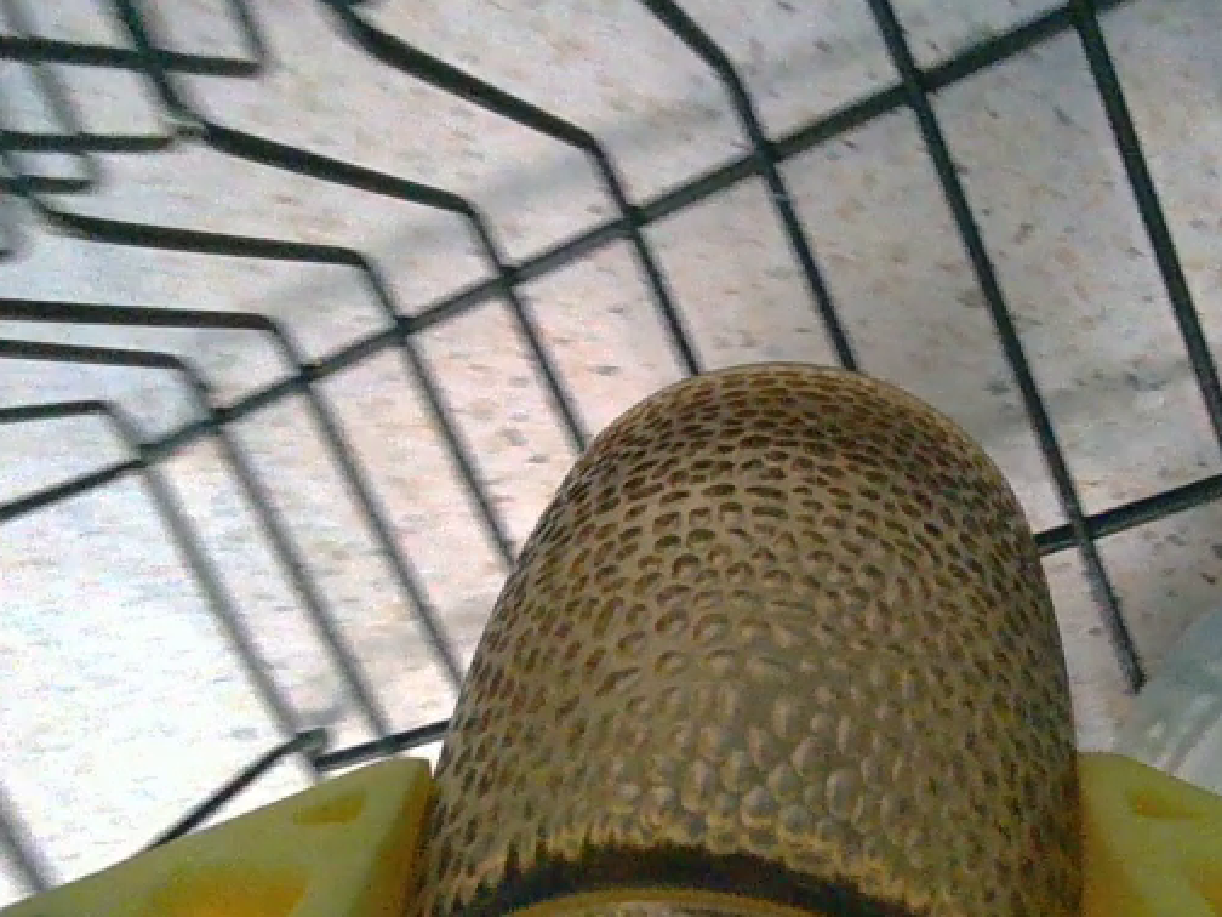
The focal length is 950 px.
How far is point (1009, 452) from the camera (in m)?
0.18
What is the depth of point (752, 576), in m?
0.08
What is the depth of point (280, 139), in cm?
20.1
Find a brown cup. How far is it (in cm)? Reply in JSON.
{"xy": [755, 784], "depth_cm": 6.9}
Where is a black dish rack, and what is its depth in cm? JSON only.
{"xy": [10, 178], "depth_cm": 22.1}
